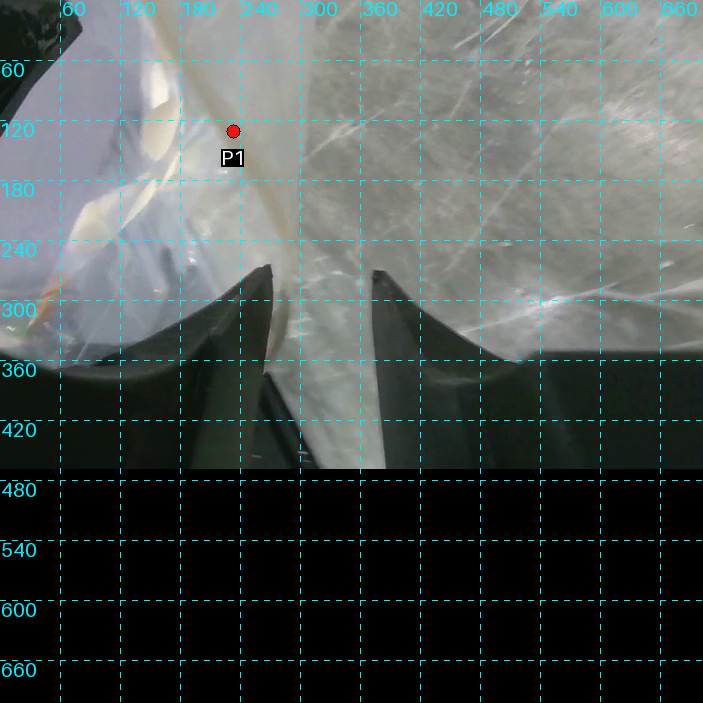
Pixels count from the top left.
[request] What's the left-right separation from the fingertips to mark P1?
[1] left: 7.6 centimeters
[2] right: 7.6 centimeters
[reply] [1]
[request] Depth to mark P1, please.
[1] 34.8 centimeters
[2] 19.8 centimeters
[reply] [1]
